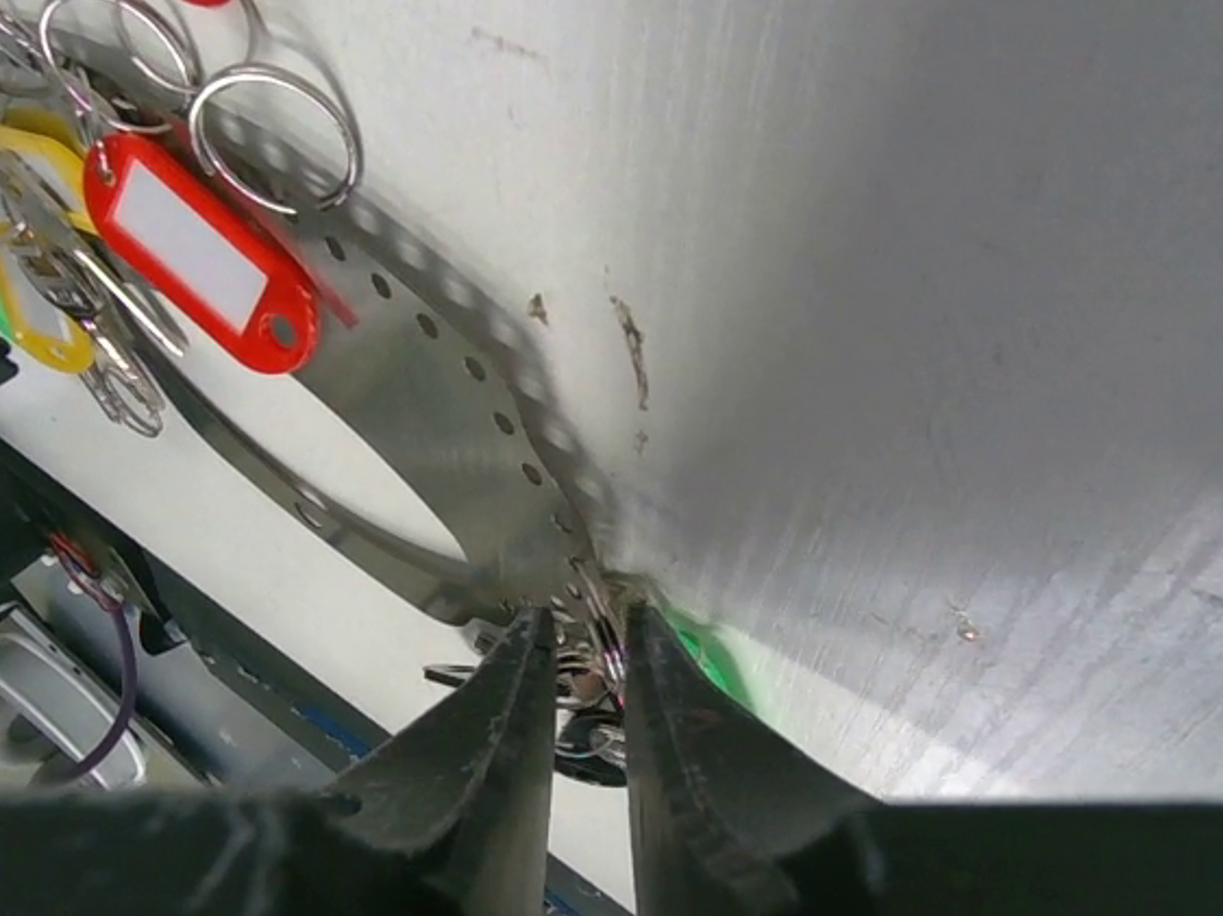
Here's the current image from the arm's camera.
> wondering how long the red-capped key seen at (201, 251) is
roughly 51 millimeters
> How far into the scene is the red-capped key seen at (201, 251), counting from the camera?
roughly 153 millimeters
